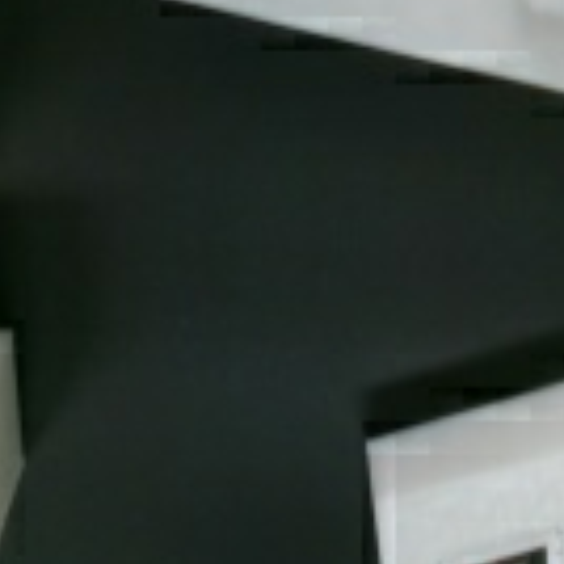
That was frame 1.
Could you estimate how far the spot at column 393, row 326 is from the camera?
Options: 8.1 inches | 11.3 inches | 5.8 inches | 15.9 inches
5.8 inches
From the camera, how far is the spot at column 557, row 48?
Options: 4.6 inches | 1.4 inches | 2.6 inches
4.6 inches
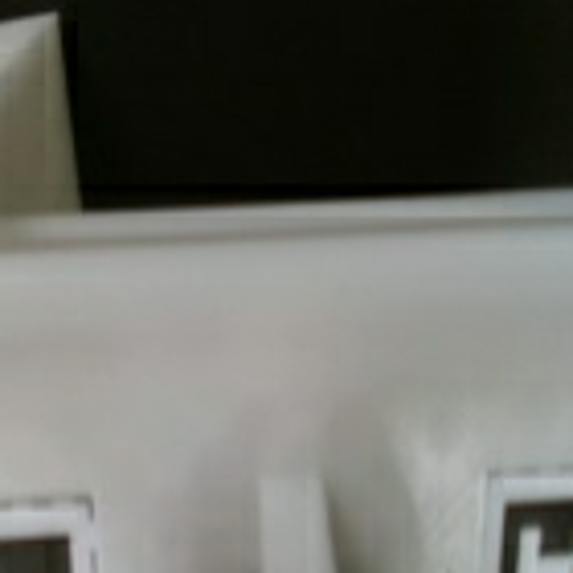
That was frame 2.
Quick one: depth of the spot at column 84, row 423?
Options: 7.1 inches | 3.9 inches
3.9 inches
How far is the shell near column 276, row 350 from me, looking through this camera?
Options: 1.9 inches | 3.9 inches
3.9 inches
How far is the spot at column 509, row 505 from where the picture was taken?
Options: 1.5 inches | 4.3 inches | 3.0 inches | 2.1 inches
4.3 inches
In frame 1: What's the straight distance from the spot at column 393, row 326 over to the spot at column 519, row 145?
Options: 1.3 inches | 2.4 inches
1.3 inches
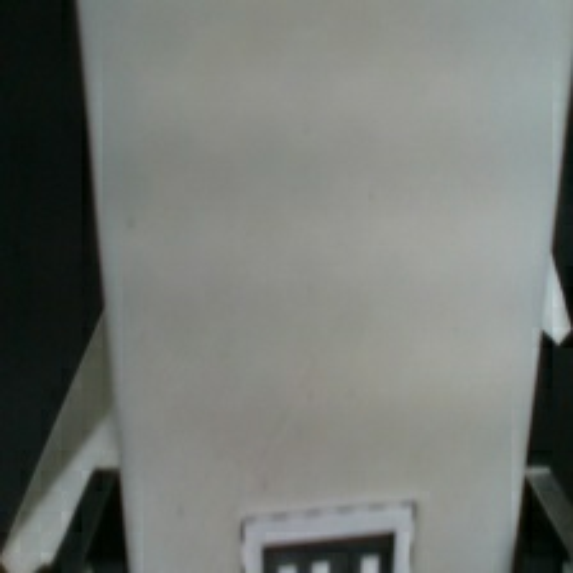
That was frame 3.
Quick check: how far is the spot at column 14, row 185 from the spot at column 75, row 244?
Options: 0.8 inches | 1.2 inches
1.2 inches
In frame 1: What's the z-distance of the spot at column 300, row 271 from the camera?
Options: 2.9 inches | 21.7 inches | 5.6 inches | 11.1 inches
5.6 inches
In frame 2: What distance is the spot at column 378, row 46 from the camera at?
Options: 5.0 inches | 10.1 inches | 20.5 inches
5.0 inches
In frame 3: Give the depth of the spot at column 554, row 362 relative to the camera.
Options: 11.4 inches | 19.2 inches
11.4 inches
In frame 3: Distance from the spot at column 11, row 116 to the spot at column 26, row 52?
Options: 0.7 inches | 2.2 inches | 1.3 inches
0.7 inches
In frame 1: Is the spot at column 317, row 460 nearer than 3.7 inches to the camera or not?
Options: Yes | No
No
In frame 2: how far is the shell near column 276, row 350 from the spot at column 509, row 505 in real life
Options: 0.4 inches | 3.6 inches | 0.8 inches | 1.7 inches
1.7 inches
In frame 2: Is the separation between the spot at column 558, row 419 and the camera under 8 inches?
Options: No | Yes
Yes
